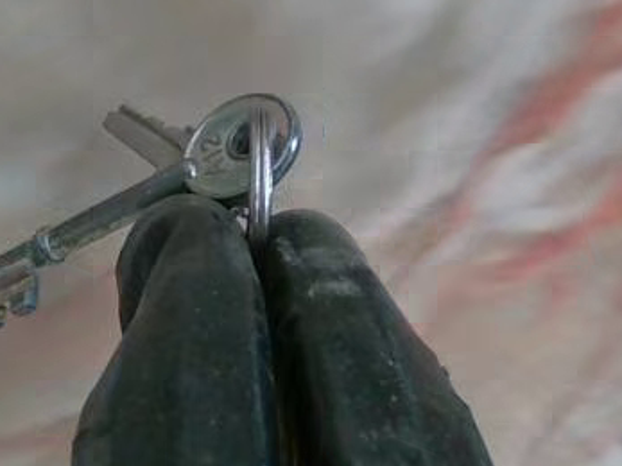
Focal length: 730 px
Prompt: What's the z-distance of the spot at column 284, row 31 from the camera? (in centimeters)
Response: Depth: 17.4 cm.

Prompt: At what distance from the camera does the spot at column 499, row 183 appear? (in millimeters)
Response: Depth: 279 mm.

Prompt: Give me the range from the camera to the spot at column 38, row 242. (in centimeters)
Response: 14.7 cm.

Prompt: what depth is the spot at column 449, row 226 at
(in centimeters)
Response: Roughly 28.0 cm from the viewpoint.

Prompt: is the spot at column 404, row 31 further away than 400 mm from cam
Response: no

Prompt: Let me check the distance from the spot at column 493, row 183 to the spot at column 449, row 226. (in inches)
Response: About 0.9 in.

